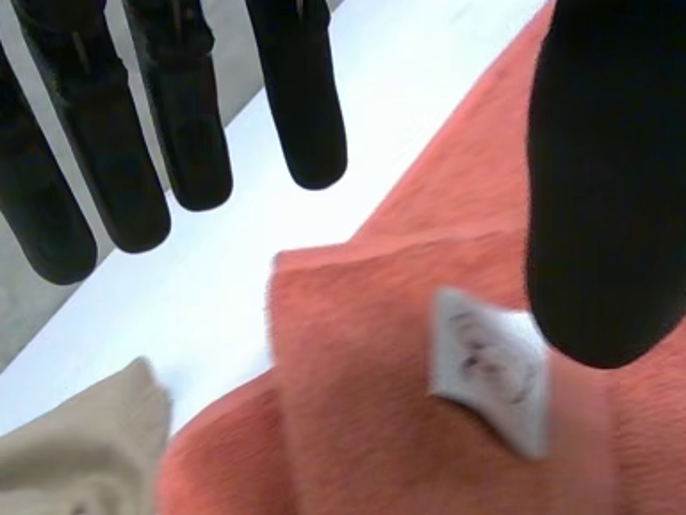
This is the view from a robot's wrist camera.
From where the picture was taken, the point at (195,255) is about 0.466 meters away.
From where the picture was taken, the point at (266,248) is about 0.397 meters away.
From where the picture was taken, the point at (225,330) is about 0.356 meters away.
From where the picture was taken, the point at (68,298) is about 0.603 meters away.
